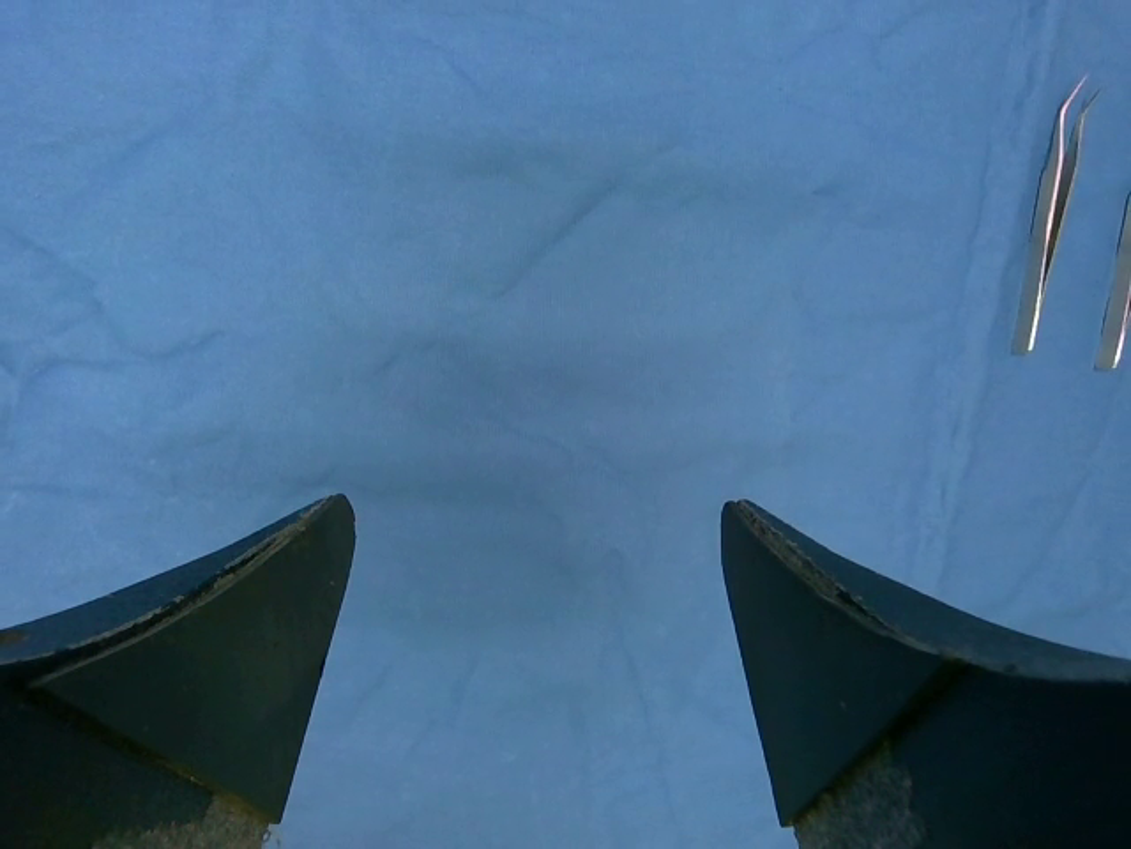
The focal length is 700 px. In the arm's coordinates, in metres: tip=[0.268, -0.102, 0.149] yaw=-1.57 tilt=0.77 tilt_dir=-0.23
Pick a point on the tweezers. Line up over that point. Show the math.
Tweezers: pixel (1057, 175)
Going straight down, the gripper lands at: (480, 429)
Error right in the picture ≈ 0.258 m
Error up in the picture ≈ 0.111 m
Picture right, in the arm's axes = (cos(yaw), sin(yaw)) = (cos(-1.57), sin(-1.57)) = (0.001, -1.000)
Picture up, in the arm's axes = (-sin(yaw), cos(yaw)) = (1.000, 0.001)
Move = error right × picture right + error up × picture up = 0.258 × (0.001, -1.000) + 0.111 × (1.000, 0.001) = (0.111, -0.258) m
Goal = tip + move = (0.268, -0.102) + (0.111, -0.258) = (0.379, -0.360) m
Distance to move = √(0.111² + (-0.258)²) = 0.281 m
Lined up before moving (within 0.02 m)? 0.281 ≥ 0.02, so no
